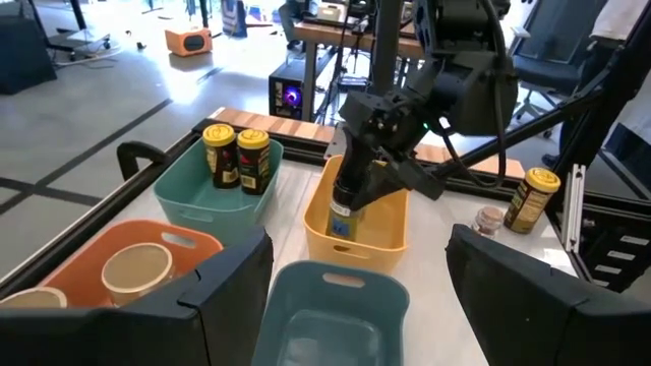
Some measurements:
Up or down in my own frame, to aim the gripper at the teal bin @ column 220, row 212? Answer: Down.
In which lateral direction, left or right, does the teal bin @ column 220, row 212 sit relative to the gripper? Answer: Left.
